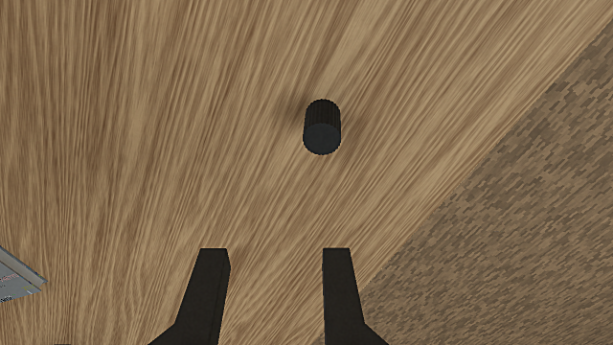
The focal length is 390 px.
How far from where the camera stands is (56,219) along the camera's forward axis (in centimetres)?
24.8

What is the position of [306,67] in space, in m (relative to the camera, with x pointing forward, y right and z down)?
(0.175, 0.000, -0.047)

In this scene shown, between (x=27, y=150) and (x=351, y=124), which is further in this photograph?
(x=27, y=150)

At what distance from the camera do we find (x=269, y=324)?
0.311 meters

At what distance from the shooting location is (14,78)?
0.186 metres

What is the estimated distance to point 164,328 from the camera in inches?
12.76

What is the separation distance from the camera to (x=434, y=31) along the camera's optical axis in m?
0.162

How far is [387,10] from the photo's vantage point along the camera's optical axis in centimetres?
15.8

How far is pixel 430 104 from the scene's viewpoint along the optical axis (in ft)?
0.600

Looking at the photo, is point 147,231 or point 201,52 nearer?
point 201,52

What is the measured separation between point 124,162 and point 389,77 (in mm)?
149

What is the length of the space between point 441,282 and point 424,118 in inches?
50.15

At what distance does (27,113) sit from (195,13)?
0.359ft

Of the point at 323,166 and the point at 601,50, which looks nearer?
the point at 323,166

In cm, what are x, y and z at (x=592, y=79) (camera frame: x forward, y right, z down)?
(85.4, 63.1, -20.6)

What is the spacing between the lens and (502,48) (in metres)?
0.165

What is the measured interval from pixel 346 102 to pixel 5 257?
26.1cm

